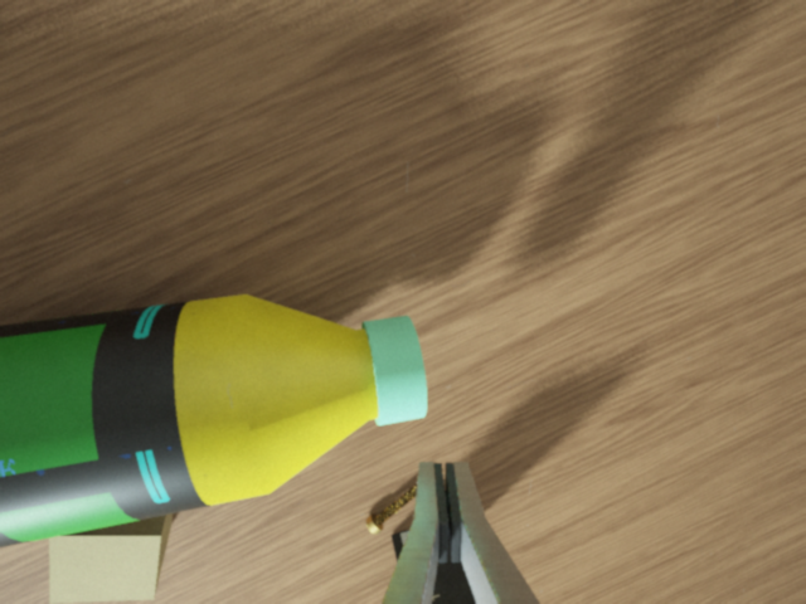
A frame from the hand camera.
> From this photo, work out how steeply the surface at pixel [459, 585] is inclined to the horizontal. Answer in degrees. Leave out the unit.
90
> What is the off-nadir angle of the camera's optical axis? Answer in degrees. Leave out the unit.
29
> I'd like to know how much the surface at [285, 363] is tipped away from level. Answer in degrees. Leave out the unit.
55
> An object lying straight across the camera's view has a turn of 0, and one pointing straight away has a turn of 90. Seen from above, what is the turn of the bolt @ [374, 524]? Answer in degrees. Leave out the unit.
41
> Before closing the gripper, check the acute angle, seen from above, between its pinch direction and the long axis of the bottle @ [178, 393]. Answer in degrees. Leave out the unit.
1
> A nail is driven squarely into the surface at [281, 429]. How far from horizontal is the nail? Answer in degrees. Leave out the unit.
62
